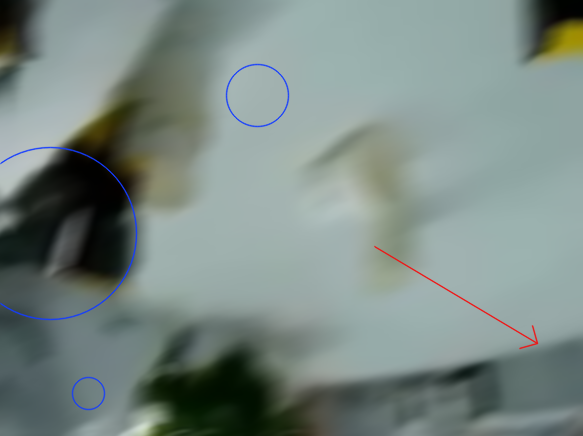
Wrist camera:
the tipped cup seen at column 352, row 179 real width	8.6 centimetres
